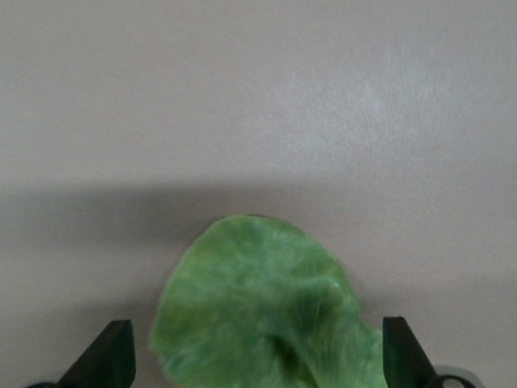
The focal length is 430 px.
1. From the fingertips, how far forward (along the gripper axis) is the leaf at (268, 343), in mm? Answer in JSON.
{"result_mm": 48}
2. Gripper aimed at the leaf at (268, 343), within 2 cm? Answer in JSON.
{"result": false}
